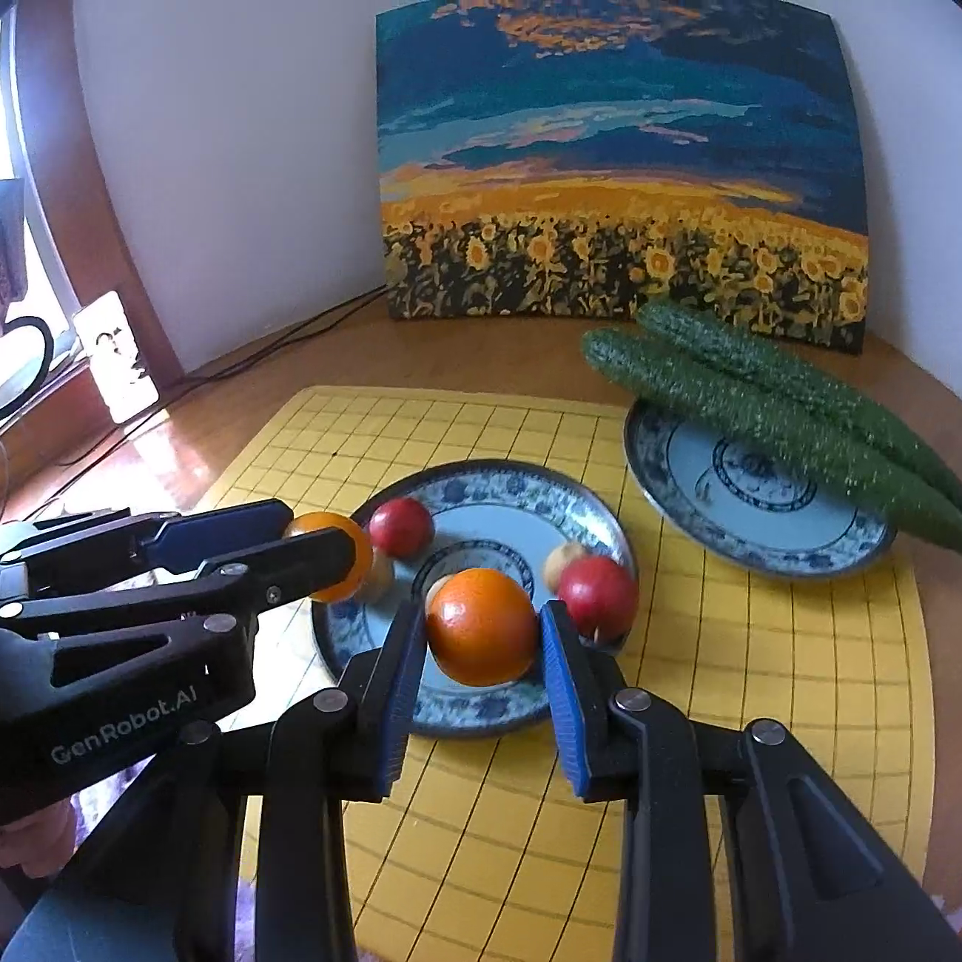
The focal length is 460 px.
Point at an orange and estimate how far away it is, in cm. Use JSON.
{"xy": [482, 619], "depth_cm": 11.3}
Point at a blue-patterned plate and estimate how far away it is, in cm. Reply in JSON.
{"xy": [502, 516], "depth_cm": 23.3}
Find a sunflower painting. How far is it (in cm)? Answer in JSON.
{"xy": [588, 158], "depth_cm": 32.1}
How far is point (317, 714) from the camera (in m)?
0.07
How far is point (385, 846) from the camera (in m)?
0.13
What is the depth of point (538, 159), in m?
0.33
